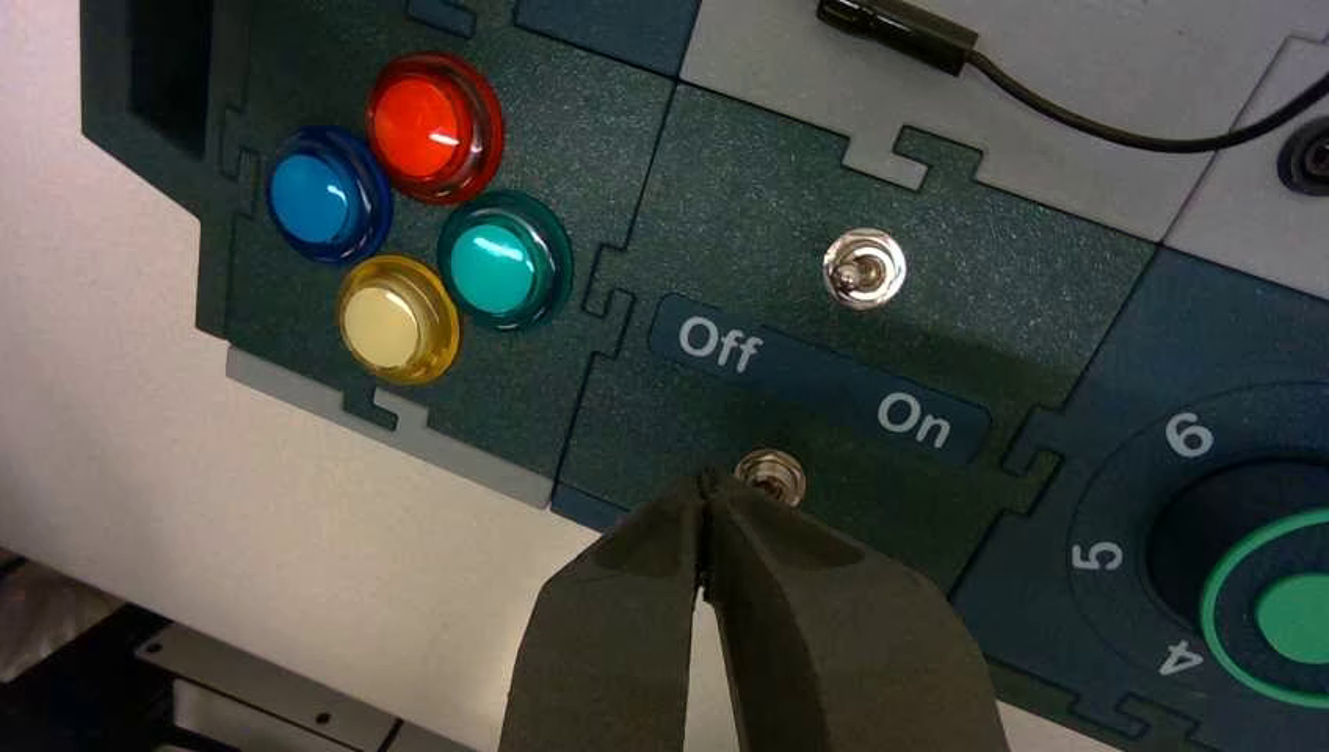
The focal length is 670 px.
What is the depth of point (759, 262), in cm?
14.5
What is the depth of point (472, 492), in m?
0.286
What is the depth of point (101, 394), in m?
0.319
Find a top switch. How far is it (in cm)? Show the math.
Location: (862, 268)
Opposite edges: (822, 269), (906, 269)
Size in the image = 906 − 822 = 84 px
True size ≈ 1.7 cm
Distance from the camera = focal length × true size ÷ size in the image = 670 × 1.7 ÷ 84 = 13.6 cm
